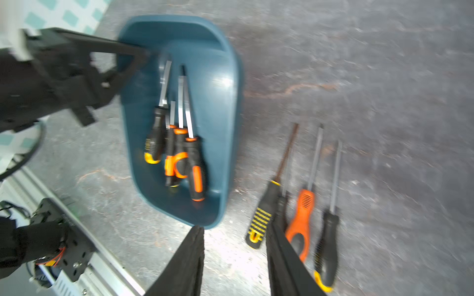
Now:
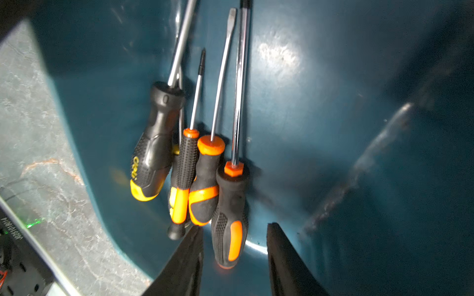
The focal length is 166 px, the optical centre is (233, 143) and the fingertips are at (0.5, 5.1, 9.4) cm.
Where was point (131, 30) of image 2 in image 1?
[143, 88]
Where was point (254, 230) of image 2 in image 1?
[211, 179]
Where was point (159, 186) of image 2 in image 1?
[159, 155]
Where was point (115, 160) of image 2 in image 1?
[139, 142]
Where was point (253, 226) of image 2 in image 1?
[211, 177]
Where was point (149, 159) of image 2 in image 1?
[154, 139]
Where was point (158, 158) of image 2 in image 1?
[158, 138]
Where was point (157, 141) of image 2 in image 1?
[157, 130]
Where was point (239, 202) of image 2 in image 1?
[196, 154]
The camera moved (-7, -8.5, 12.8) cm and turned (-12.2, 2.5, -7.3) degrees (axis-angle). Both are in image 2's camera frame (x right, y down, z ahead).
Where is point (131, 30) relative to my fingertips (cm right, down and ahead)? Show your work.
Same point in image 1: (143, 88)
Lens distortion: small
With the camera's turn undone = (143, 88) rotated by (12.2, -2.5, 7.3) degrees = (134, 29)
Shift in x = 134 - 131 = 3 px, too small to triangulate
Depth ≈ 8.6 cm
Right of the camera ≈ -5.3 cm
Down from the camera ≈ -5.5 cm
From the fingertips = (right, down, depth) - fingertips = (-5.3, -5.5, 8.6) - (0.5, 5.1, 9.4) = (-5.8, -10.6, -0.8) cm
Is that point where the fingertips would close? no
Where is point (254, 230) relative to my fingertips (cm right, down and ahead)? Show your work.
Same point in image 1: (211, 179)
Lens distortion: small
With the camera's turn undone = (211, 179) rotated by (12.2, -2.5, 7.3) degrees = (202, 140)
Shift in y = 140 - 230 = -90 px
Pixels from centre = 140 - 143 = -3 px
Depth = (focal length * move down - pixels from centre * move ahead) / shift = (166 * (-8.5) - (-3) * 12.8) / (-90) = (-1411 - (-38.4)) / (-90) = -1372.6 / (-90) = 15.3 cm
Right of the camera ≈ 1.9 cm
Down from the camera ≈ 7.4 cm
From the fingertips = (right, down, depth) - fingertips = (1.9, 7.4, 15.3) - (0.5, 5.1, 9.4) = (1.4, 2.3, 5.9) cm
Is that point where the fingertips would close? no
